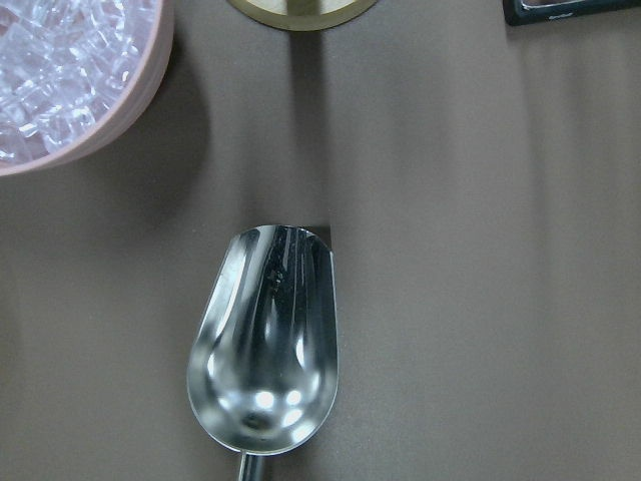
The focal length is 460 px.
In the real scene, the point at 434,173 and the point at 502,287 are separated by 9.4 centimetres, point to point.
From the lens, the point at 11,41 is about 28.2 centimetres away.
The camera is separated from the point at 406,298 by 33.1 centimetres.
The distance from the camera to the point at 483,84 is 32.3 centimetres.
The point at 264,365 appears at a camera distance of 30.2 centimetres.
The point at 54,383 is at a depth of 33.9 centimetres.
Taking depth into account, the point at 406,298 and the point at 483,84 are 15.9 centimetres apart.
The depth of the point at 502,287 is 32.8 centimetres.
